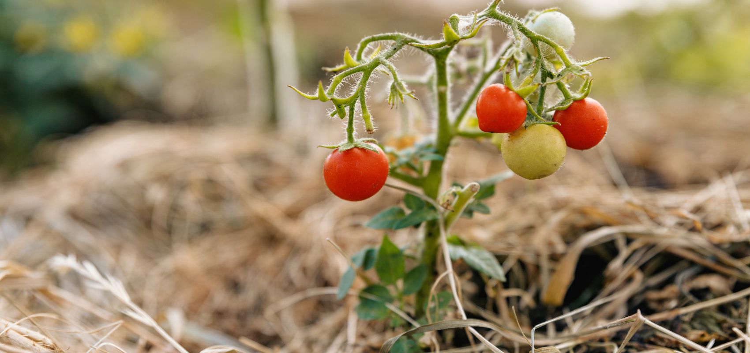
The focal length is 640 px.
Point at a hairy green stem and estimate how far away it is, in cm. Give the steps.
Pixel: (435, 172)
Edge pixels: (419, 316), (446, 46)
Size in pixels = sqrt((446 - 419)^2 + (316 - 46)^2) = 271 px
Real size: about 12.8 cm
Depth = focal length * real size / size in pixels = 640 * 12.8 / 271 = 30.2 cm
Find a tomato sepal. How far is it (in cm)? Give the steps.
Pixel: (354, 144)
Edge pixels: (317, 146), (376, 142)
Size in pixels = sqrt((376 - 317)^2 + (146 - 142)^2) = 59 px
Real size: about 2.3 cm
Depth = focal length * real size / size in pixels = 640 * 2.3 / 59 = 24.9 cm
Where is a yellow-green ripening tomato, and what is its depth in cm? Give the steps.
Pixel: (534, 151)
Edge pixels: (502, 154), (565, 146)
Size in pixels = sqrt((565 - 502)^2 + (154 - 146)^2) = 64 px
Real size: about 2.3 cm
Depth = focal length * real size / size in pixels = 640 * 2.3 / 64 = 23.0 cm
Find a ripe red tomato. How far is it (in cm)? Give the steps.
Pixel: (355, 172)
Edge pixels: (323, 178), (388, 167)
Size in pixels = sqrt((388 - 323)^2 + (178 - 167)^2) = 66 px
Real size: about 2.5 cm
Depth = focal length * real size / size in pixels = 640 * 2.5 / 66 = 24.2 cm
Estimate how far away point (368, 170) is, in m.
0.240
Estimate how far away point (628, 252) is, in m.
0.347
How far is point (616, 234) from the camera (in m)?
0.359
